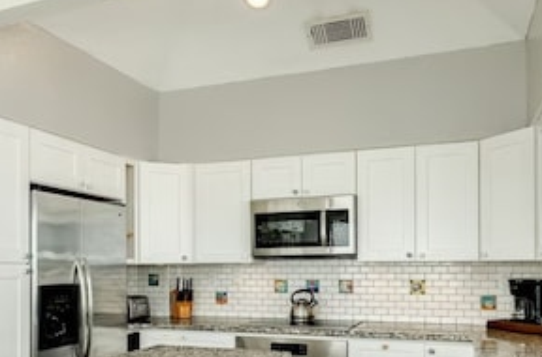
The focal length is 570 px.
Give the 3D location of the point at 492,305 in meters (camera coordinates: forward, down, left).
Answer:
(4.00, 0.91, -1.55)

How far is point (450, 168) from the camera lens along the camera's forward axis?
13.0 feet

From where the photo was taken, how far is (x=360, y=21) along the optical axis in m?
4.16

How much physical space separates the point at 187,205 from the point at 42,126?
1377mm

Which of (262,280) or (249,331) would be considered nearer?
(249,331)

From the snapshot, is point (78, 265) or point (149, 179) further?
point (149, 179)

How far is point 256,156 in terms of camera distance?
15.2ft

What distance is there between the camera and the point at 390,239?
404 centimetres

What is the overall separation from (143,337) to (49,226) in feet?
4.10

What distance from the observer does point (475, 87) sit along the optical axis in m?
4.17

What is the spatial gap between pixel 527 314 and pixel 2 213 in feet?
10.8

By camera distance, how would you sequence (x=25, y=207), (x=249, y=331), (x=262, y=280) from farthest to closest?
(x=262, y=280), (x=249, y=331), (x=25, y=207)

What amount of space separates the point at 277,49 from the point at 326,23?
482mm

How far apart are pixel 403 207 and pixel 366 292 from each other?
29.3 inches

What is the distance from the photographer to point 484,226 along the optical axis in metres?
3.80

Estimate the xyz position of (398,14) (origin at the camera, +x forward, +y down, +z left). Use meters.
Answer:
(4.11, -1.09, -0.85)

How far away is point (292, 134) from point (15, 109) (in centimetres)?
208

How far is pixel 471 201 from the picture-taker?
3.89 metres

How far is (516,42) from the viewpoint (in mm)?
4110

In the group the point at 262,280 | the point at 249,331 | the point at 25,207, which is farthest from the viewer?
the point at 262,280

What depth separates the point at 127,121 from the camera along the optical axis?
4.50m

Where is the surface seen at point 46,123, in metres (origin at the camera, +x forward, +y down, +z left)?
(3.57, -0.34, 1.42)

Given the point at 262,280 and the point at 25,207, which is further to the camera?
the point at 262,280
